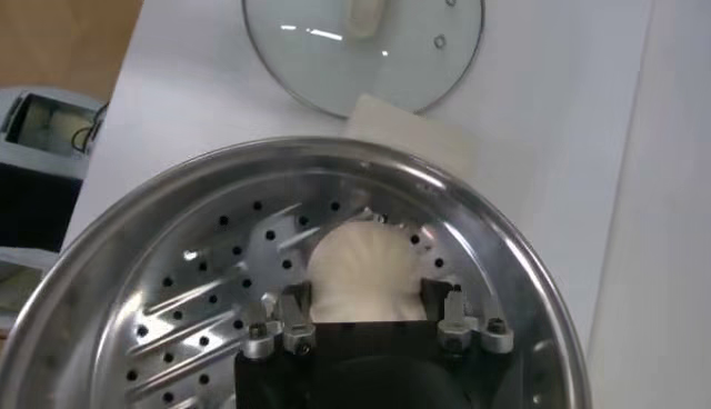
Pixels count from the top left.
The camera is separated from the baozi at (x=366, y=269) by 22 centimeters.
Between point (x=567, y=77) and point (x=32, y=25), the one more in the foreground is point (x=567, y=77).
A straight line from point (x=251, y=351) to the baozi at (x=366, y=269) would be 9 centimeters long.
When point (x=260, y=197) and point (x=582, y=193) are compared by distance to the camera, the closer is point (x=260, y=197).
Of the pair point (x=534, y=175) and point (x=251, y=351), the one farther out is point (x=534, y=175).
